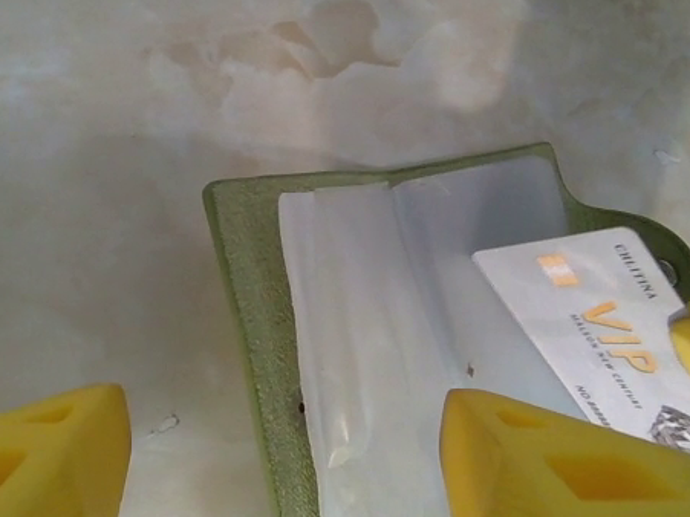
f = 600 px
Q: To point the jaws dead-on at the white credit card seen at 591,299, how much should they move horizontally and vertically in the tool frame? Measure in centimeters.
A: Right by 8.7 cm / down by 2.8 cm.
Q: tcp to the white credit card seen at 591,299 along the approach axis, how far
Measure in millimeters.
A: Roughly 72 mm.
